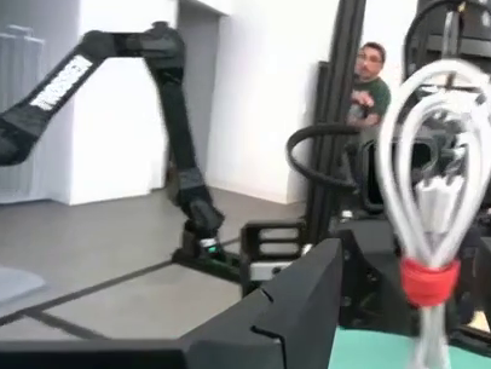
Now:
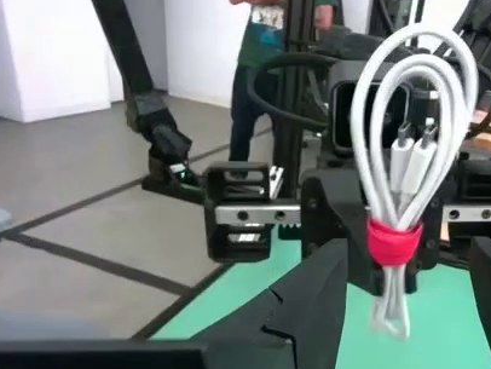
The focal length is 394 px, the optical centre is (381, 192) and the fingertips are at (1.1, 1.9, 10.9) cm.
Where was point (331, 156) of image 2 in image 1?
[363, 212]
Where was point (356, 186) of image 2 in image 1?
[388, 236]
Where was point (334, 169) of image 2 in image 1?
[366, 221]
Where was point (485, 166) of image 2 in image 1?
out of view
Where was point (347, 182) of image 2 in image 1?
[379, 232]
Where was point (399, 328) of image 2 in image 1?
out of view
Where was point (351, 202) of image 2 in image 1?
[383, 252]
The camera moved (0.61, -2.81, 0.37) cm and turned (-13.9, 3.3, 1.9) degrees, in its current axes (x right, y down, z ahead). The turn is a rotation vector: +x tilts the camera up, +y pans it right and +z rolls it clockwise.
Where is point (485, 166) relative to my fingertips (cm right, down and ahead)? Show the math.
In image 1: out of view, so can't triangulate
Depth ≈ 22.1 cm
Right of the camera = (x - centre x) · depth / focal length = (485 - 381) · 22.1 / 394 = 5.8 cm
Down from the camera = (y - centre y) · depth / focal length = (166 - 192) · 22.1 / 394 = -1.5 cm
Offset = (right, down, depth) - fingertips = (5.8, -1.5, 22.1) - (1.1, 1.9, 10.9) = (4.7, -3.4, 11.2) cm
Would closing now pinch that exact spot? no
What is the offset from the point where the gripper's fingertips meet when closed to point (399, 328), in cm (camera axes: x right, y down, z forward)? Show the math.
In image 1: out of view, so can't triangulate
Depth ≈ 15.3 cm
Right of the camera = (x - centre x) · depth / focal length = (399 - 381) · 15.3 / 394 = 0.7 cm
Down from the camera = (y - centre y) · depth / focal length = (328 - 192) · 15.3 / 394 = 5.3 cm
Offset = (right, down, depth) - fingertips = (0.7, 5.3, 15.3) - (1.1, 1.9, 10.9) = (-0.4, 3.4, 4.4) cm
Would closing now pinch that exact spot? no
